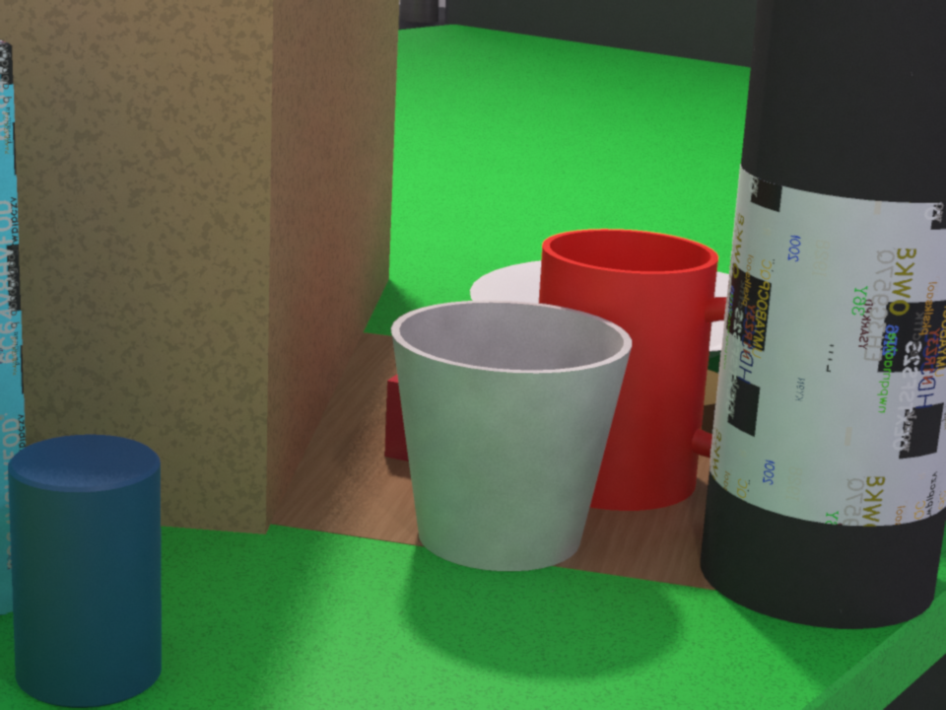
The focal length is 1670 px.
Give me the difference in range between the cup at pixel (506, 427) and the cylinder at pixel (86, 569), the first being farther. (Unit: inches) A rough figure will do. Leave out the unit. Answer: 4
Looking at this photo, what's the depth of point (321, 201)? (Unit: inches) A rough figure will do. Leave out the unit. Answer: 29
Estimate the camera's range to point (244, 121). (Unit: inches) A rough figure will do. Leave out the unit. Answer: 23
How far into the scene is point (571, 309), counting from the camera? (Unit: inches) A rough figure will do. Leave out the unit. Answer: 26
